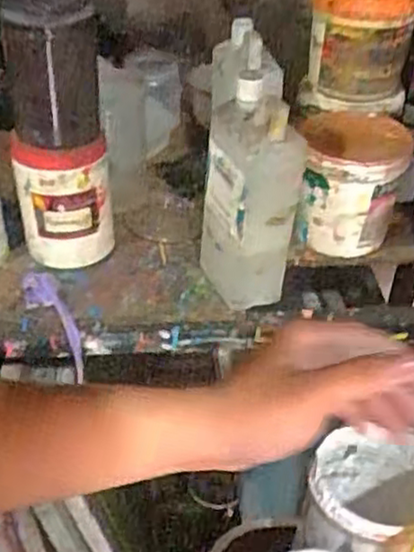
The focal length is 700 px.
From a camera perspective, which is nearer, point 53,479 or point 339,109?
point 53,479

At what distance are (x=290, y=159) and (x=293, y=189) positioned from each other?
0.102 ft

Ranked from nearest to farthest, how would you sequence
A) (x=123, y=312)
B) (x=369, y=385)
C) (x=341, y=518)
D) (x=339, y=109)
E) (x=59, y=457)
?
(x=369, y=385), (x=59, y=457), (x=341, y=518), (x=123, y=312), (x=339, y=109)

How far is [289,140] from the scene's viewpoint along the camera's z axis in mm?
640

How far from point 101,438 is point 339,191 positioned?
0.52m

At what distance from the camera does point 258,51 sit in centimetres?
79.4

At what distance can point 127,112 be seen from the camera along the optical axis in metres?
0.87

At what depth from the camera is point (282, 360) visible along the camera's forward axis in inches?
12.62

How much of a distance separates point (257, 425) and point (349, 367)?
0.05m

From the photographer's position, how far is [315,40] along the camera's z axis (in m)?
0.82

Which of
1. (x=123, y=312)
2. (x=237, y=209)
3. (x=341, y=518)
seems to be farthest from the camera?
(x=123, y=312)

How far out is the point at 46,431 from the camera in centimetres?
34.2

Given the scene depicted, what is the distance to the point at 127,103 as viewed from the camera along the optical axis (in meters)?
0.87

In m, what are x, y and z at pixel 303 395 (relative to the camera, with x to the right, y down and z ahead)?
(0.044, 0.054, 0.316)

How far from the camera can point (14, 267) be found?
78.5 cm

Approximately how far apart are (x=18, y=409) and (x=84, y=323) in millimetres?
406

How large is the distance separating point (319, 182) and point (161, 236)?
0.649 feet

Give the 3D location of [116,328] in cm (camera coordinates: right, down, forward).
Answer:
(-9.8, 5.7, 74.7)

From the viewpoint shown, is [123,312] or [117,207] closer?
[123,312]

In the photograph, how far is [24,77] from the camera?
74.7cm

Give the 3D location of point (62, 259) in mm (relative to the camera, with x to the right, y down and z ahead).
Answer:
(-164, -18, 791)

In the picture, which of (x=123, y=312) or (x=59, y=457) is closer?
(x=59, y=457)

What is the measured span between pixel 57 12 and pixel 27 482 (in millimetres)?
440
